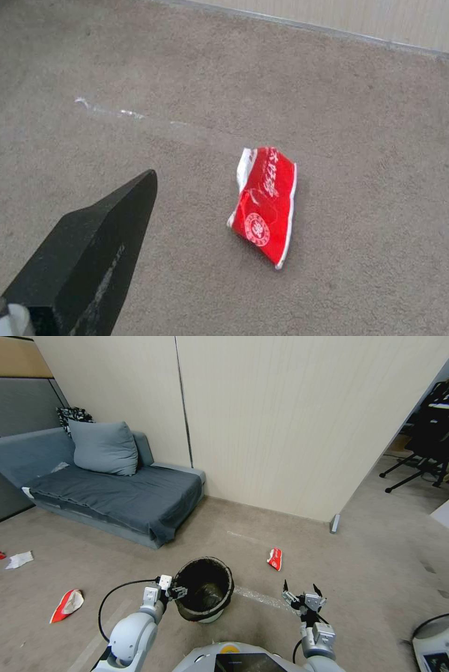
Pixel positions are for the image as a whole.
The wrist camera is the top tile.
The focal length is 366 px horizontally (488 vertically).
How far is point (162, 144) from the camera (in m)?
0.648
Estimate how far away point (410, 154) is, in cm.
71.2
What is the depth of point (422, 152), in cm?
72.0
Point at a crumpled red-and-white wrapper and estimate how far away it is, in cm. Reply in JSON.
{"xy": [264, 204], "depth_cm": 53.5}
